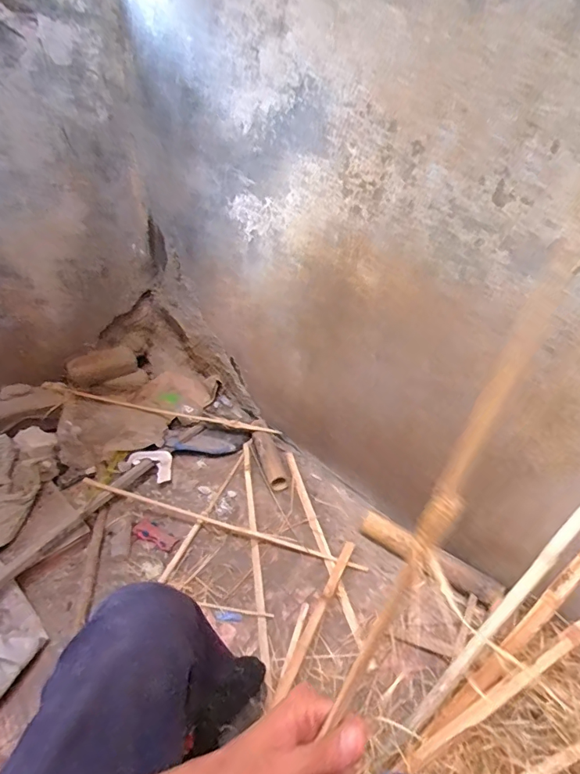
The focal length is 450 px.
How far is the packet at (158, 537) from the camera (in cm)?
113.0
